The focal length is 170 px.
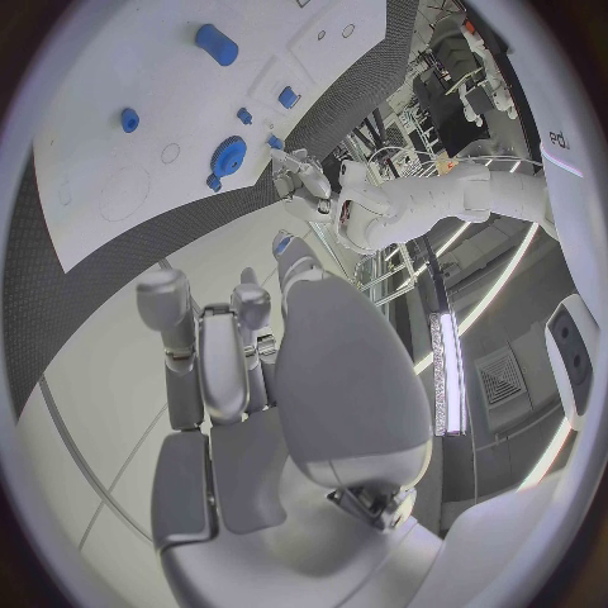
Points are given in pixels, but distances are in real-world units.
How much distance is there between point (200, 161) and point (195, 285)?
872 mm

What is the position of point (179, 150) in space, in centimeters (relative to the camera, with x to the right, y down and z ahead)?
(-14.1, -14.7, 14.1)

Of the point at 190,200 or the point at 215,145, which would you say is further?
the point at 190,200

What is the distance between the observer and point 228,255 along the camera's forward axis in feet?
3.474

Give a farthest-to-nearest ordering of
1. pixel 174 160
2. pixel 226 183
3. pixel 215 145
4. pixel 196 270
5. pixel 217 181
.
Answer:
pixel 196 270 > pixel 226 183 > pixel 217 181 > pixel 215 145 > pixel 174 160

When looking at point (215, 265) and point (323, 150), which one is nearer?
point (323, 150)

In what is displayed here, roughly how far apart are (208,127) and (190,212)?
15.6cm

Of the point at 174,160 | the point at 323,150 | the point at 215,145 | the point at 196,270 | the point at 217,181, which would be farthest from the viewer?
the point at 196,270

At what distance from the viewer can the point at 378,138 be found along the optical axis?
60.8 cm

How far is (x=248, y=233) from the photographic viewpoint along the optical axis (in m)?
1.158

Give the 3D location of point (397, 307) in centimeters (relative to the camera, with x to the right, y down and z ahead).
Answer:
(191.3, 3.8, 299.0)

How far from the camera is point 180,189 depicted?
0.647ft

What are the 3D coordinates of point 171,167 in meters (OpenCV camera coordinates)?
(-0.158, -0.137, 0.152)

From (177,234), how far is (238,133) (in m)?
0.203

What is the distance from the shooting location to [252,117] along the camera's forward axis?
188 mm

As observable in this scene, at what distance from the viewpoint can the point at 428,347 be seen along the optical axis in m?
2.041

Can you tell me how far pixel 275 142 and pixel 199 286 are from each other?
87.4cm

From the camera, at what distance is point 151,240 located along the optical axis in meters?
0.221

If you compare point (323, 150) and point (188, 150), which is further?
point (323, 150)

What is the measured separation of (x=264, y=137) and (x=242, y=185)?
0.122 m

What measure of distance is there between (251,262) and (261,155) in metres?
0.877

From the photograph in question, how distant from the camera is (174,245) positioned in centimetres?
30.3

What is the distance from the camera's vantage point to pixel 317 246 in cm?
138.3
